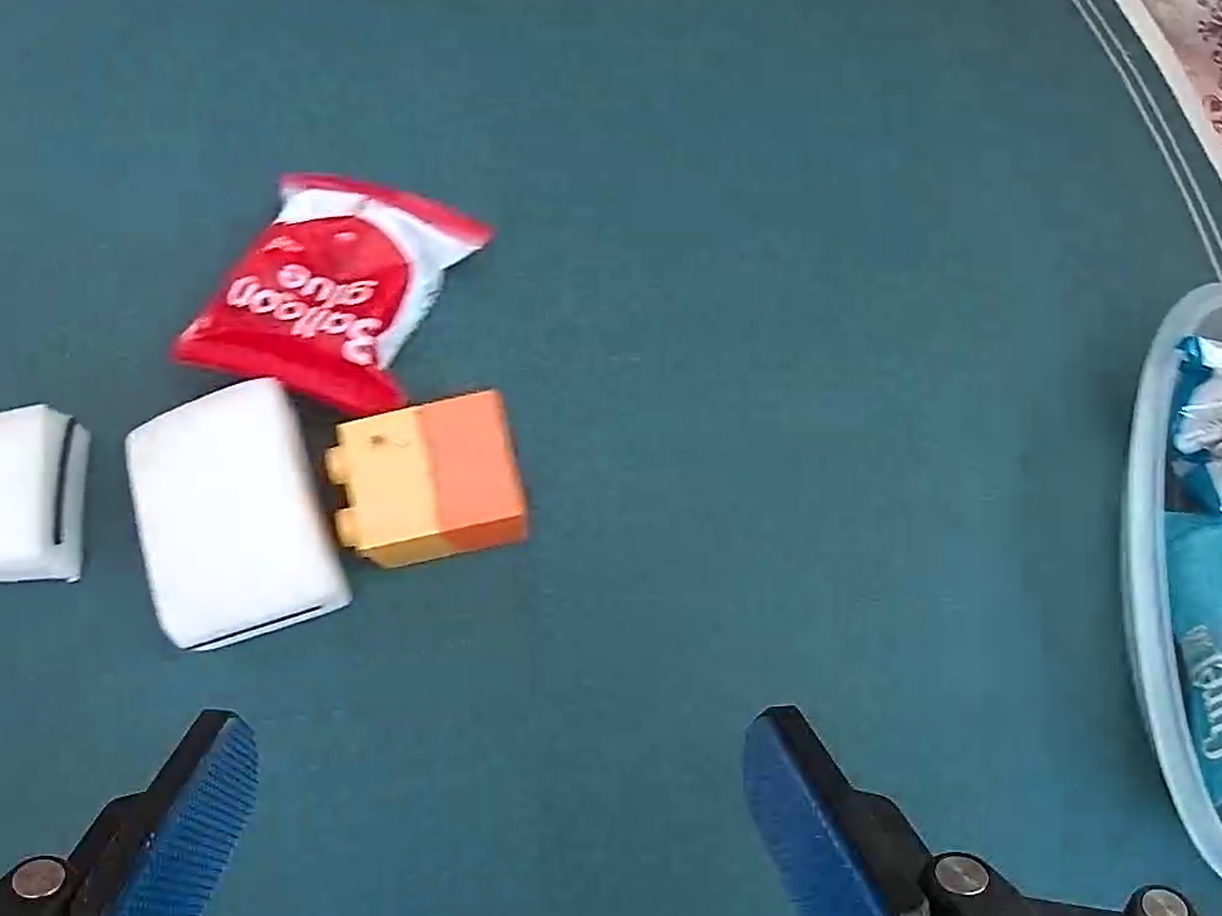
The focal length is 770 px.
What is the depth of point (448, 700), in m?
0.193
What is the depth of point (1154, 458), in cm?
16.9
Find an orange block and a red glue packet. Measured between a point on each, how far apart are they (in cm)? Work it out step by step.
Orange block: at (433, 481), depth ~ 17.6 cm
Red glue packet: at (328, 294), depth ~ 19.5 cm
Offset across the image ~ 5.9 cm
Depth offset = 19.5 - 17.6 = 1.9 cm
Distance = sqrt(offset across the image**2 + depth offset**2) = sqrt(5.9**2 + 1.9**2) = 6.2 cm
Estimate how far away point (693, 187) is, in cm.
22.9
